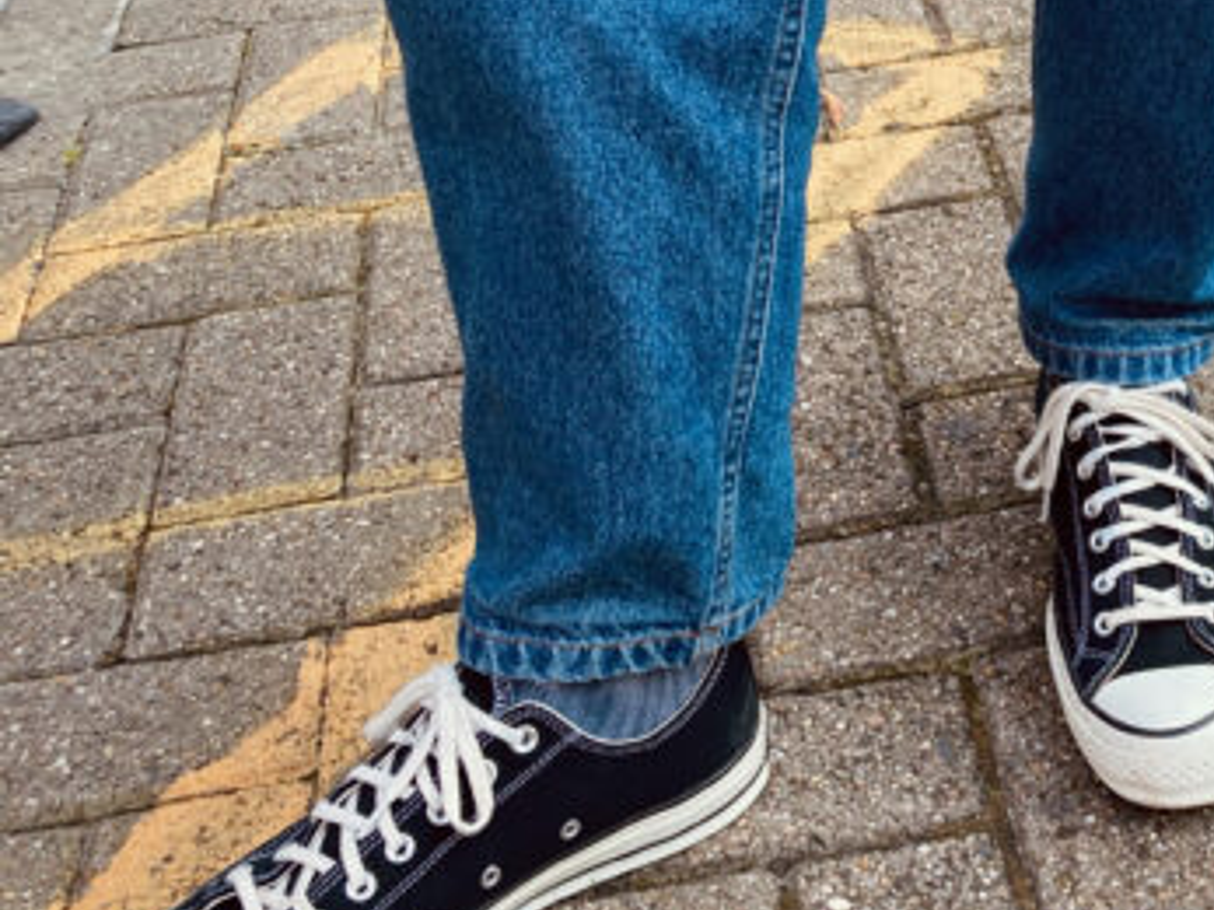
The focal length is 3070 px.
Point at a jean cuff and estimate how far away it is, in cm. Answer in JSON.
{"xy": [593, 649], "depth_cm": 118.7}
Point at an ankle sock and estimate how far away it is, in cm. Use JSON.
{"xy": [610, 698], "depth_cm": 121.1}
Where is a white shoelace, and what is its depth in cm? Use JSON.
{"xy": [407, 764], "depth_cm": 120.3}
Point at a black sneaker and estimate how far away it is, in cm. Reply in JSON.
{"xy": [400, 894], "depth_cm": 118.7}
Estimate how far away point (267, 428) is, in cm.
152.9
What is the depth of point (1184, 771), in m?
1.226
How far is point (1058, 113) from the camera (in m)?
1.309
